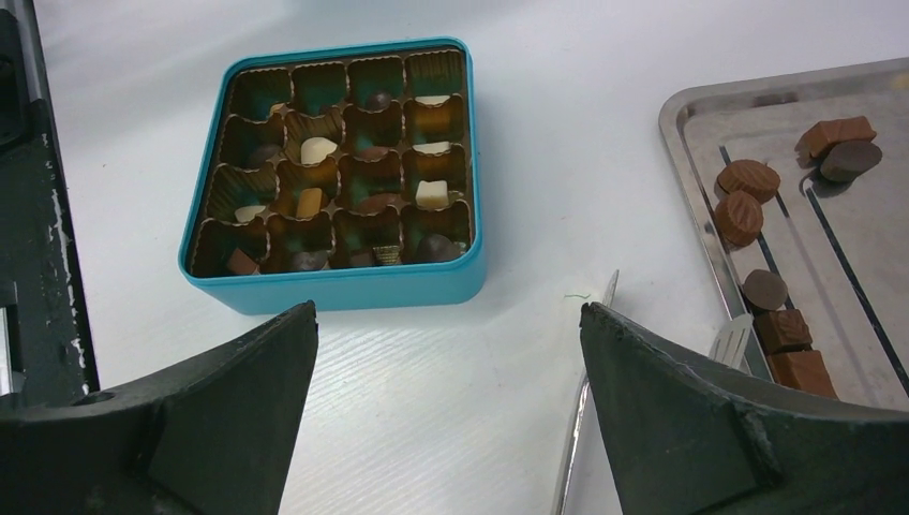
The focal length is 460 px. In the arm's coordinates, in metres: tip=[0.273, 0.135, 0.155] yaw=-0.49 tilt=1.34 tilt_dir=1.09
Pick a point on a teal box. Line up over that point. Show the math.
Teal box: pixel (370, 101)
Going straight down, the gripper lands at: (467, 391)
Gap right in the picture ≈ -0.068 m
Gap up in the picture ≈ 0.208 m
Picture right, in the arm's axes = (cos(yaw), sin(yaw)) = (cos(-0.49), sin(-0.49)) = (0.882, -0.471)
Picture up, in the arm's axes = (-sin(yaw), cos(yaw)) = (0.471, 0.882)
Move = gap right × picture right + gap up × picture up = -0.068 × (0.882, -0.471) + 0.208 × (0.471, 0.882) = (0.038, 0.215) m
New position = tip + move = (0.273, 0.135) + (0.038, 0.215) = (0.311, 0.350) m
Distance to move = √(0.038² + 0.215²) = 0.218 m
Lined up to begin with (within 0.02 m)? 0.218 ≥ 0.02, so no
